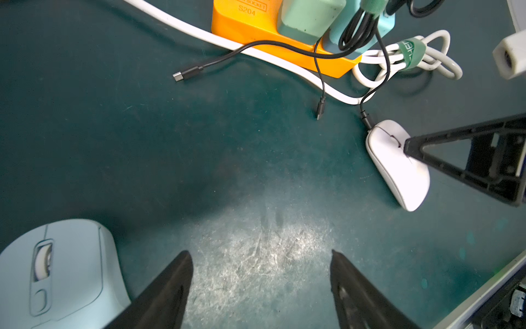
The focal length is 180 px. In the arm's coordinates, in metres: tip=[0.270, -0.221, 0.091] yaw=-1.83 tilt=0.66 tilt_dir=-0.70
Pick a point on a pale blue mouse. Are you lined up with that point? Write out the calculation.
Pale blue mouse: at (57, 270)
Going straight down, the gripper lands at: (233, 227)
Error right in the picture ≈ -0.113 m
Error up in the picture ≈ -0.010 m
Picture right, in the arm's axes = (cos(yaw), sin(yaw)) = (cos(-1.83), sin(-1.83)) = (-0.256, -0.967)
Picture up, in the arm's axes = (-sin(yaw), cos(yaw)) = (0.967, -0.256)
Move = error right × picture right + error up × picture up = -0.113 × (-0.256, -0.967) + (-0.010) × (0.967, -0.256) = (0.019, 0.112) m
Target = tip + move = (0.270, -0.221) + (0.019, 0.112) = (0.289, -0.109) m
Distance to move = √(0.019² + 0.112²) = 0.114 m
Lined up (within 0.02 m)? 0.114 ≥ 0.02, so no
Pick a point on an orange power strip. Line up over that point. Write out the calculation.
Orange power strip: at (244, 26)
Going straight down, the gripper lands at: (233, 227)
Error right in the picture ≈ 0.003 m
Error up in the picture ≈ 0.169 m
Picture right, in the arm's axes = (cos(yaw), sin(yaw)) = (cos(-1.83), sin(-1.83)) = (-0.256, -0.967)
Picture up, in the arm's axes = (-sin(yaw), cos(yaw)) = (0.967, -0.256)
Move = error right × picture right + error up × picture up = 0.003 × (-0.256, -0.967) + 0.169 × (0.967, -0.256) = (0.163, -0.046) m
Target = tip + move = (0.270, -0.221) + (0.163, -0.046) = (0.433, -0.267) m
Distance to move = √(0.163² + (-0.046)²) = 0.169 m
Lined up before the move (within 0.02 m)? 0.169 ≥ 0.02, so no
